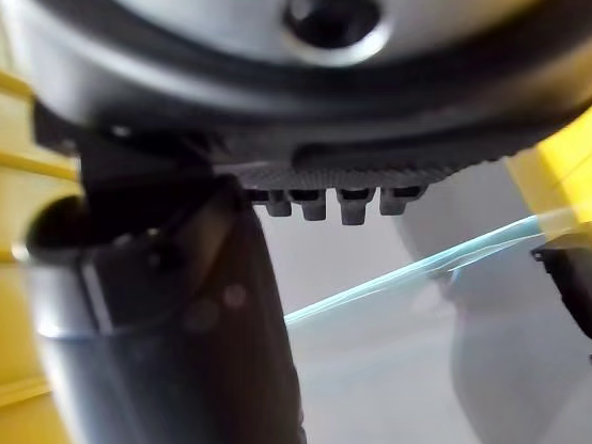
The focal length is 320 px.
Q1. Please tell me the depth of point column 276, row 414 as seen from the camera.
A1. 2.5 inches.

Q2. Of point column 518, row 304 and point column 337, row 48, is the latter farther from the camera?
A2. No.

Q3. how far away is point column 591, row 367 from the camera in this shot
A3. 6.4 inches.

